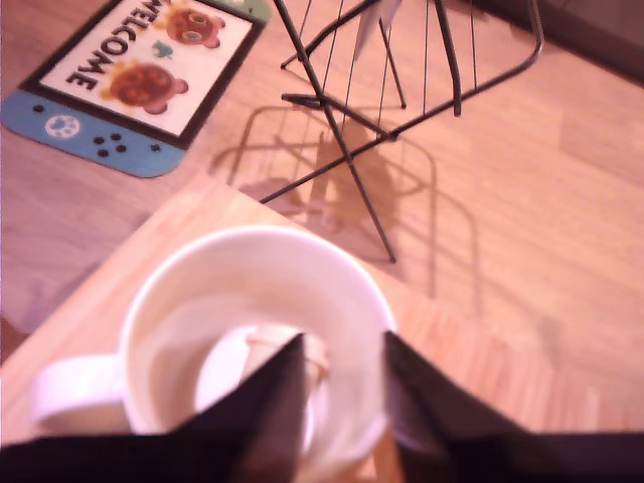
Estimate the real-world distance between pixel <195, 383> and pixel <481, 229>. Give it in inches.
Answer: 48.0in.
So how far away from us is pixel <127, 280> in this picture? Give it in inches.
Answer: 8.5in.
I'd like the distance from the camera to pixel <295, 220>. Give it in inches.
Answer: 44.5in.
Work out how far pixel <195, 383> is from the camera's viewpoint. Give it in inches.
Answer: 6.3in.
Camera distance of pixel <13, 36>? Give it in inches.
Answer: 47.8in.
